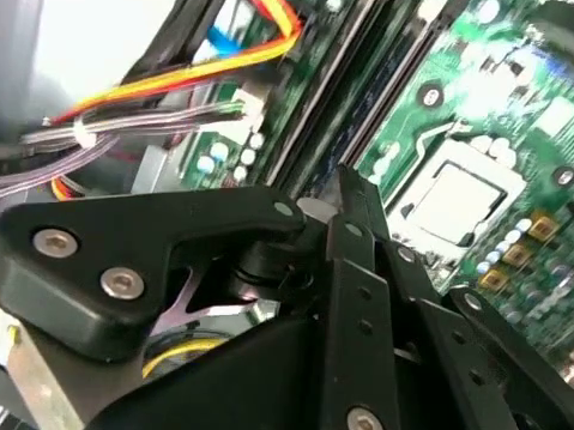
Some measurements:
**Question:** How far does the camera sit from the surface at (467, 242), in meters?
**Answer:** 0.229

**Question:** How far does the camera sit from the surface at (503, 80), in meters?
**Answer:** 0.193

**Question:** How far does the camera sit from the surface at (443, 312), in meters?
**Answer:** 0.097

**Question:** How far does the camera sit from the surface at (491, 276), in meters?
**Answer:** 0.237

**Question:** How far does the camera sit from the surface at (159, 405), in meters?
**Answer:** 0.060

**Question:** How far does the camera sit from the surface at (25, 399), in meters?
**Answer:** 0.075

